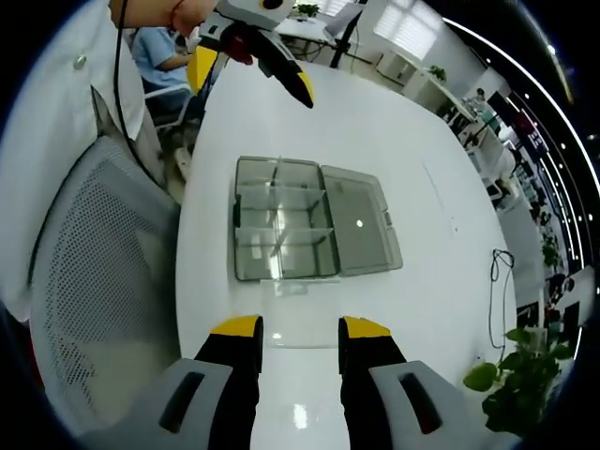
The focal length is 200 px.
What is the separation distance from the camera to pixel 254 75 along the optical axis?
1.425 ft

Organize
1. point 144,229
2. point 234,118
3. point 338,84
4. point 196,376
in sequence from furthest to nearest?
point 338,84 → point 234,118 → point 144,229 → point 196,376

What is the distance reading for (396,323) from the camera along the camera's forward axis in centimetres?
26.3

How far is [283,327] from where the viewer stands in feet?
0.731

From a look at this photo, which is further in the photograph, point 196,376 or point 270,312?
point 270,312

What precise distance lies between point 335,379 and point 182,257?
0.845 ft

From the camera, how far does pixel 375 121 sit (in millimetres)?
484

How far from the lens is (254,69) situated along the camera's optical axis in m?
0.452

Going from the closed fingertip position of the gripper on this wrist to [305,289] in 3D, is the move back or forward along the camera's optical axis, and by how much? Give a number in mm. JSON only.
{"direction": "forward", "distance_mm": 85}

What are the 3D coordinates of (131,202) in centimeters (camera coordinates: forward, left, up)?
(16.0, 18.7, 3.1)

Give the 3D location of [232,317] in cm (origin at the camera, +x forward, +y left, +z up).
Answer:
(21.1, 8.0, -10.5)

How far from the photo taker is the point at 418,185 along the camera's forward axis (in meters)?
0.419

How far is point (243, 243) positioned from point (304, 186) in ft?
0.436

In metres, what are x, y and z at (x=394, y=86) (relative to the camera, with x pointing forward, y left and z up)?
(2.983, -1.945, 2.962)

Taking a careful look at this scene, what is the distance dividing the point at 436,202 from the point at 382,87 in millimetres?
626

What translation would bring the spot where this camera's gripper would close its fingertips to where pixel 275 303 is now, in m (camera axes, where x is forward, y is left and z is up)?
(0.107, 0.035, -0.029)

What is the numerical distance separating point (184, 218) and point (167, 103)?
2.867 feet

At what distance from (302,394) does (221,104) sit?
54.0 cm

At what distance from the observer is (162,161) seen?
33.4 centimetres

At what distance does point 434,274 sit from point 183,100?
3.680 ft

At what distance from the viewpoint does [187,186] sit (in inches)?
10.17

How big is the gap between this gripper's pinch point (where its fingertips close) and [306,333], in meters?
0.123

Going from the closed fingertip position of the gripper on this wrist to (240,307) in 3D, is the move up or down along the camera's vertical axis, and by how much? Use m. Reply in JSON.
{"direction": "down", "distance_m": 0.032}

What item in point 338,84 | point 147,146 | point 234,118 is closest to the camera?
point 147,146

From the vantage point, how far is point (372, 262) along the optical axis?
26.5 cm

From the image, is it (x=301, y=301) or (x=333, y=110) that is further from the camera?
(x=333, y=110)

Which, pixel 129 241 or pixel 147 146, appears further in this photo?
pixel 147 146
